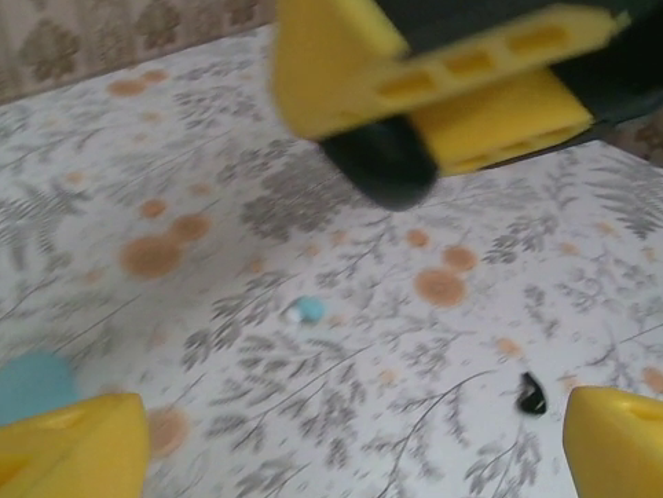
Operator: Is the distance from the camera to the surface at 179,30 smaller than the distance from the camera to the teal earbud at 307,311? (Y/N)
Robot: N.
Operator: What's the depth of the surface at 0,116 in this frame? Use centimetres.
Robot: 51.6 centimetres.
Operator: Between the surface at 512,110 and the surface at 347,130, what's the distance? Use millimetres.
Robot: 57 millimetres.
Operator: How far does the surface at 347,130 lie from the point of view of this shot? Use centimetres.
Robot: 11.5 centimetres.
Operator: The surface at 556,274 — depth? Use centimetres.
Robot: 43.9 centimetres.
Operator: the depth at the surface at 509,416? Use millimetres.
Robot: 340 millimetres.
